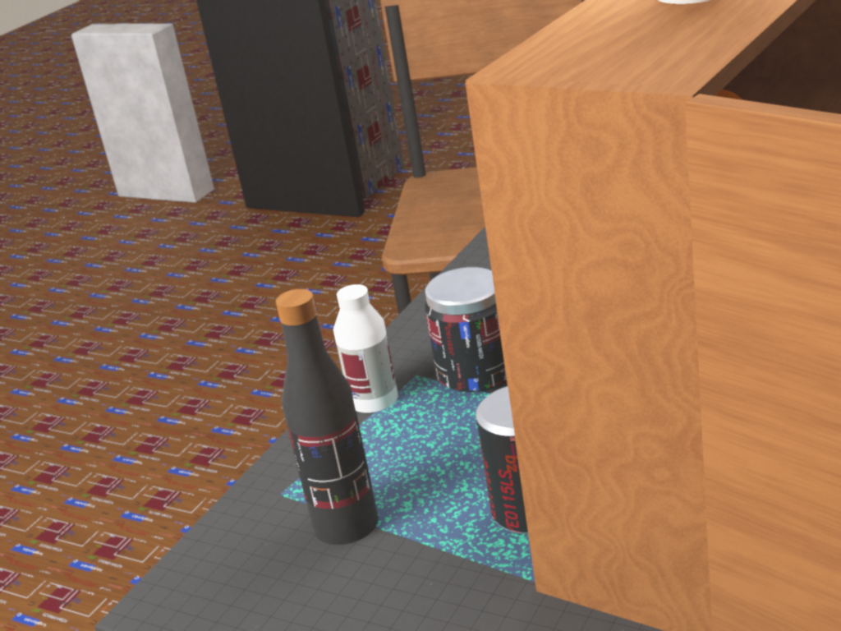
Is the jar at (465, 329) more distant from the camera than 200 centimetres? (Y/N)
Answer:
N
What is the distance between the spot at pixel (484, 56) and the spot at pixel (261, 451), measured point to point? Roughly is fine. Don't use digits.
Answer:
ninety-four centimetres
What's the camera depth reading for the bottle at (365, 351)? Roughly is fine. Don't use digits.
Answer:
one hundred twenty-two centimetres
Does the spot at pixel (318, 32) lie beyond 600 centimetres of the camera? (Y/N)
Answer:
N
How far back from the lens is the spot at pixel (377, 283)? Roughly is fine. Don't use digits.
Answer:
three hundred nineteen centimetres
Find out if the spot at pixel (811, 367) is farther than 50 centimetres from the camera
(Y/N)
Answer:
Y
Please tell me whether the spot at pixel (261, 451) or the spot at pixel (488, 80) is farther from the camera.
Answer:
the spot at pixel (261, 451)
